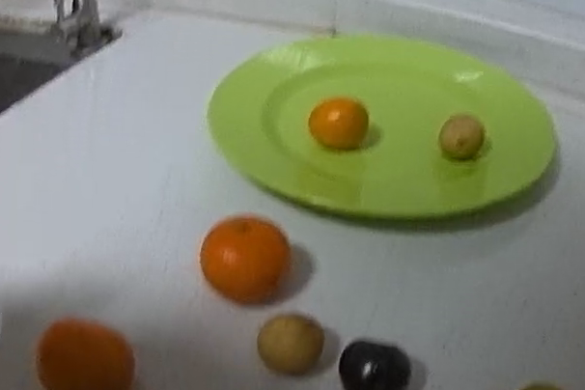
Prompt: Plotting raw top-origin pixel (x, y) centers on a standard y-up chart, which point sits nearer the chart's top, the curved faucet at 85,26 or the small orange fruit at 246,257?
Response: the small orange fruit

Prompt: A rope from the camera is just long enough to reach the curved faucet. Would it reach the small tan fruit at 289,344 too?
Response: yes

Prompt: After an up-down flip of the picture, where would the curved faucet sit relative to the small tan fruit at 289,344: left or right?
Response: left

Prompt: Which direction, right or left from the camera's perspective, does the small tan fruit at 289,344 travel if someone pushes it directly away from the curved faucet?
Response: right

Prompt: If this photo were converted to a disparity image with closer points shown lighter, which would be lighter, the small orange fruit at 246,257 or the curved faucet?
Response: the small orange fruit

